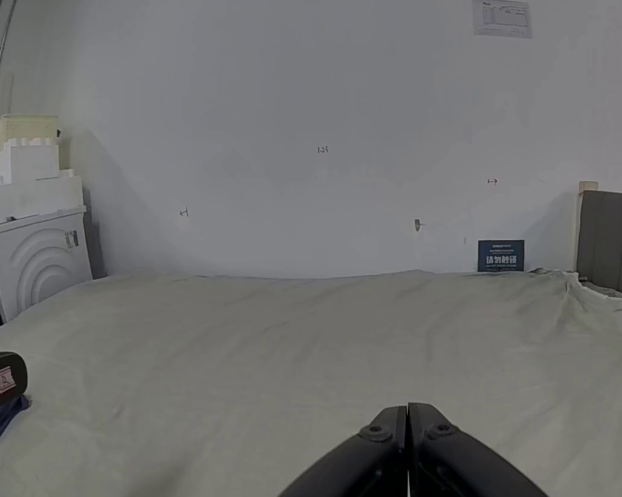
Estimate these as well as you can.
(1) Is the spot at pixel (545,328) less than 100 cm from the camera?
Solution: yes
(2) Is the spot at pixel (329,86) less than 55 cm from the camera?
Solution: no
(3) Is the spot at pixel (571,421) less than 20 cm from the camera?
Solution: no
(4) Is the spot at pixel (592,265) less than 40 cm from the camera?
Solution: no
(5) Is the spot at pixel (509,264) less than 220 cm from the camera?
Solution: yes
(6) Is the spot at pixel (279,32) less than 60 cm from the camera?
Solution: no
